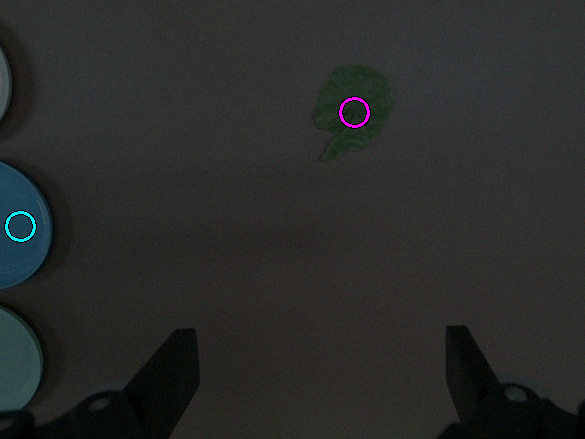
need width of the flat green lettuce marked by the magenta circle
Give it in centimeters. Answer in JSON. {"answer_cm": 9.9}
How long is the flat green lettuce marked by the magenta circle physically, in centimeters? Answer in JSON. {"answer_cm": 14.8}
